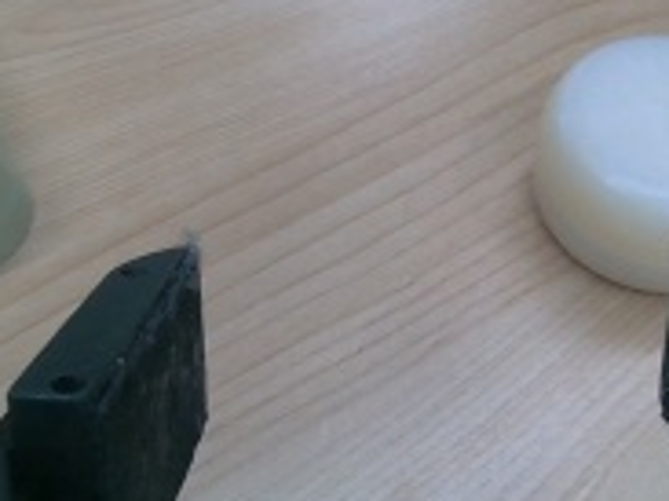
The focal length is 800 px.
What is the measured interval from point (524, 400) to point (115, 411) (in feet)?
0.452

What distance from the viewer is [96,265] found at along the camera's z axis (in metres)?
0.220

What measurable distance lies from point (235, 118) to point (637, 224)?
0.410ft

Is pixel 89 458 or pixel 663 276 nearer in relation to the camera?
pixel 89 458

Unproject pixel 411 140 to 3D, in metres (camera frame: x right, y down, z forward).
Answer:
(0.023, -0.033, 0.239)

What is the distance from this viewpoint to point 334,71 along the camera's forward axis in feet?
0.845

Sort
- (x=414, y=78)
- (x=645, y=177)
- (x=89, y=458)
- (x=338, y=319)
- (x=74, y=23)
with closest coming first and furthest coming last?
(x=89, y=458), (x=645, y=177), (x=338, y=319), (x=414, y=78), (x=74, y=23)

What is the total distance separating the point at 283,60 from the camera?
26.2cm

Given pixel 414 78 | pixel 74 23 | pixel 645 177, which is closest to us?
pixel 645 177

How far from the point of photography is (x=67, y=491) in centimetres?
7.0

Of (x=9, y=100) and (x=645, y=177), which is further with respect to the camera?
(x=9, y=100)

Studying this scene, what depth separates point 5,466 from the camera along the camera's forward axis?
68 mm

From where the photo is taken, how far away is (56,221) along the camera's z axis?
0.229 metres

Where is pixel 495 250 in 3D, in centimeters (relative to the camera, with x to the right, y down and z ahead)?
(4.4, 0.0, 21.6)

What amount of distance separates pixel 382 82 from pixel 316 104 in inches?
0.89

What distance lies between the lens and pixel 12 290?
0.217 meters

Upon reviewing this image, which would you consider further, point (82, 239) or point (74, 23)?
point (74, 23)

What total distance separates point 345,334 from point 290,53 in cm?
10.7

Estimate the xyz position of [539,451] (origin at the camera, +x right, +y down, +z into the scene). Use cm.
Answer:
(4.8, 4.7, 18.3)

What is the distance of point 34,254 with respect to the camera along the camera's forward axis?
0.731 feet

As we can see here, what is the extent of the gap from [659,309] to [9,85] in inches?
8.28

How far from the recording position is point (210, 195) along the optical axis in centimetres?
23.1
